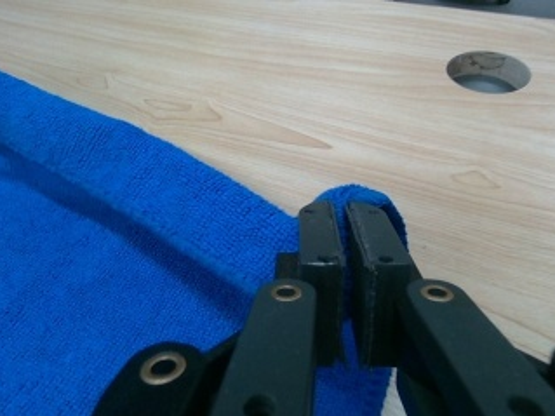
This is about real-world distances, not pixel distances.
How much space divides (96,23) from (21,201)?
8.73 inches

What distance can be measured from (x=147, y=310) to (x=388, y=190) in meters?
0.116

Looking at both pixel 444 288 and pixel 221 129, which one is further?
pixel 221 129

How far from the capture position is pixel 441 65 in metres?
0.239

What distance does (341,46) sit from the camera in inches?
10.61

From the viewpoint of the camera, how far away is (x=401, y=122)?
20.7cm

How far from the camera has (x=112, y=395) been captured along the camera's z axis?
0.172 ft

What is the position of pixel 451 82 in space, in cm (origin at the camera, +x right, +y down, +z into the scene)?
(10.8, -7.7, 22.5)

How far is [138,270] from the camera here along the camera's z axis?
16.3cm

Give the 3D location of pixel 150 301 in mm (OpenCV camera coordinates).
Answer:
(-48, 36, 147)

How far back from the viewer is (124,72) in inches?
11.18

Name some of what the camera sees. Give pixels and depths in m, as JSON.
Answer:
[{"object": "towel", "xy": [68, 288], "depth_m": 0.161}]

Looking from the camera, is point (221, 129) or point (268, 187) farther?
point (221, 129)

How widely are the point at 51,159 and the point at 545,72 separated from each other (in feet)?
0.913

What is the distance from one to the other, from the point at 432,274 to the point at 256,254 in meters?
0.074

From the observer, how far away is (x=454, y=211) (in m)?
0.163

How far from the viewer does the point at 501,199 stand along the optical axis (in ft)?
0.538

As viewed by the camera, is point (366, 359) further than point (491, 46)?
No
